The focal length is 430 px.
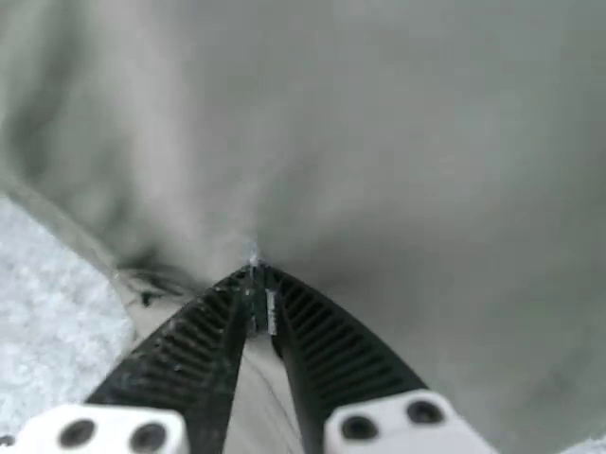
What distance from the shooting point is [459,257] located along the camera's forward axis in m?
0.131

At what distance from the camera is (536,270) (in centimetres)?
13.3

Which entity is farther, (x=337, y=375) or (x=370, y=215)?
(x=370, y=215)

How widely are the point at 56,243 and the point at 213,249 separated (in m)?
0.052

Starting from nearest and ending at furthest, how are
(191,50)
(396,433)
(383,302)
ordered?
(396,433)
(191,50)
(383,302)

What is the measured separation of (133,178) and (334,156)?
6.1cm

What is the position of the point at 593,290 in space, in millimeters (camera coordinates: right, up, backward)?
(92, -22, -135)

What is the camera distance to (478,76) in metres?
0.111

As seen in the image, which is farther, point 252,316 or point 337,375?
point 252,316

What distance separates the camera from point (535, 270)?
5.25 inches

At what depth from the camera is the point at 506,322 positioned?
5.49 inches

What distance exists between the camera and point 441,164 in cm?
12.2

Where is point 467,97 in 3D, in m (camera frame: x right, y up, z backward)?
(0.045, 0.032, -0.113)

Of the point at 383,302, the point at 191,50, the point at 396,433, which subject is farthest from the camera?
the point at 383,302

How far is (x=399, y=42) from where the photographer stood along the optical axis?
0.109m

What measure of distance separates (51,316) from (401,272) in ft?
0.405

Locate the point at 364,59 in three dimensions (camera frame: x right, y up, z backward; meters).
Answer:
(0.017, 0.042, -0.112)

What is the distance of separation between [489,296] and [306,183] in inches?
2.67

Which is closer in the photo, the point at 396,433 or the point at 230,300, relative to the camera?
the point at 396,433

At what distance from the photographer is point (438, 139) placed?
119mm

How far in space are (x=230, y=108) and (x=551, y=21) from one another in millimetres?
83

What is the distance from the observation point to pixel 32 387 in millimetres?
172

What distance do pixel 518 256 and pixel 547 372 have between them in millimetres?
47
